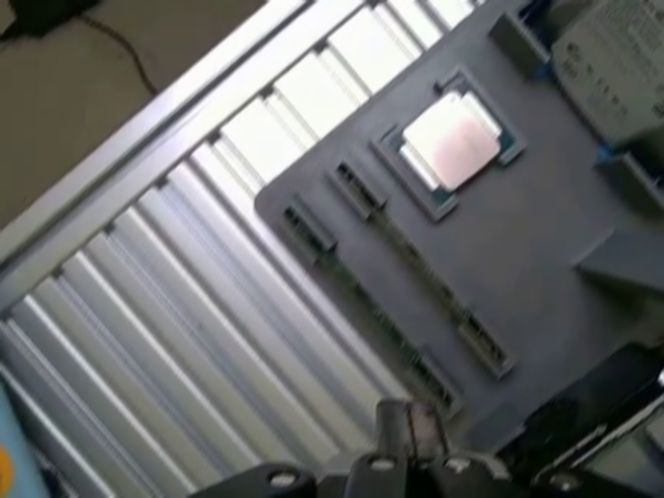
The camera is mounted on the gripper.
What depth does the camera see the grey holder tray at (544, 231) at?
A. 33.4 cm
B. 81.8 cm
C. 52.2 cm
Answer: A
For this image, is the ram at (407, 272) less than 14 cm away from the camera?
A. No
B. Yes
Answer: A
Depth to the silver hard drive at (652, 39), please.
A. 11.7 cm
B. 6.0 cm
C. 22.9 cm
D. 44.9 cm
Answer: C
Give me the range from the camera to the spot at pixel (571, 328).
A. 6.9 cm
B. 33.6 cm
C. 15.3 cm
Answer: B
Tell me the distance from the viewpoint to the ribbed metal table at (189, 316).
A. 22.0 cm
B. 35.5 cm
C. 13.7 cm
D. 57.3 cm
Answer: B
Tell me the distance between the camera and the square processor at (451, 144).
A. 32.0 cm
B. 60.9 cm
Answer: A
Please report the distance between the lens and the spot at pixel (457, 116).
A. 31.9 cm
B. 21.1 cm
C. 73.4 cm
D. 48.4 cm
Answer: A
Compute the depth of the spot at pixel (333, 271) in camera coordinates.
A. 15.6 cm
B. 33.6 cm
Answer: B
